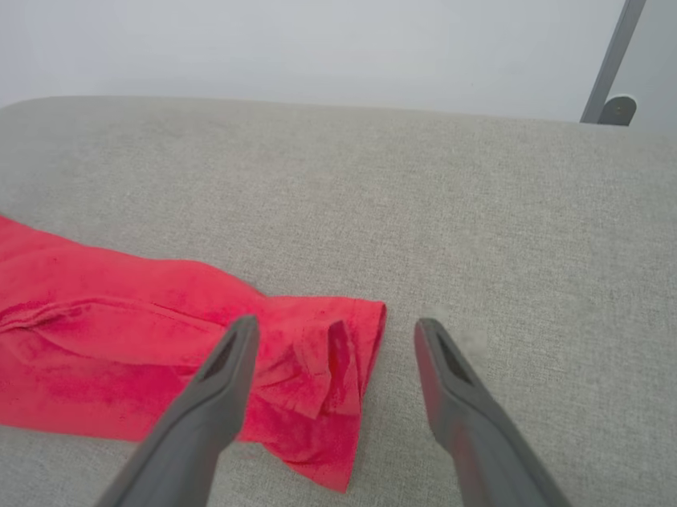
Q1. Give me the depth of the point at (203, 1). Roughly is fine.
A1. 0.61 m

Q2. What's the z-distance of the point at (577, 302) from the camera? Roughly is fine.
A2. 0.24 m

Q3. Seen from the camera, which is farther off, the point at (145, 358) or the point at (194, 199)?
A3. the point at (194, 199)

Q4. how about the point at (508, 48), is it farther than 0.22 m from the camera
Write 1 for yes and 0 for no.
A4. 1

Q5. If I'm looking through this camera, how far away is the point at (140, 325)? Roughly is fine.
A5. 0.23 m

Q6. How much distance separates the camera from the point at (662, 497)? Roughly is fine.
A6. 0.18 m

